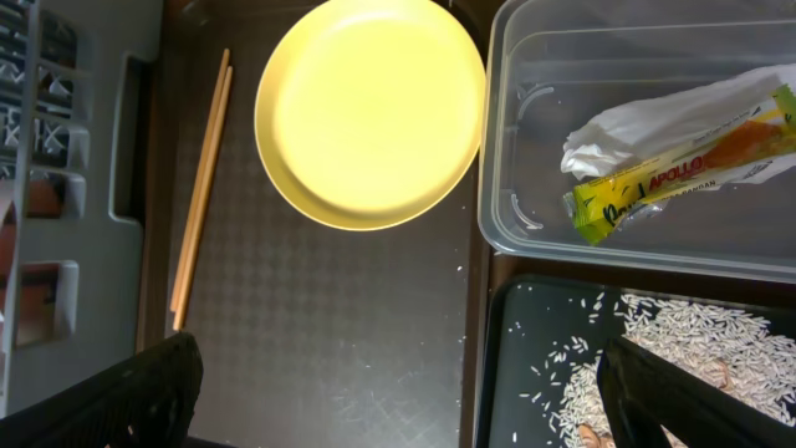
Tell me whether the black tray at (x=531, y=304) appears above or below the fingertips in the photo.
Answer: above
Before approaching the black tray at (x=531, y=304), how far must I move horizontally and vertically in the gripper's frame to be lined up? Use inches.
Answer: right by 3.8 in, down by 4.0 in
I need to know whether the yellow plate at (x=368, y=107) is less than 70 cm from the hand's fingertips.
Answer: yes
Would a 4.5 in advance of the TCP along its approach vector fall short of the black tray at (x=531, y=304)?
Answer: yes
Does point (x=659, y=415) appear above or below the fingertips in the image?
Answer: below
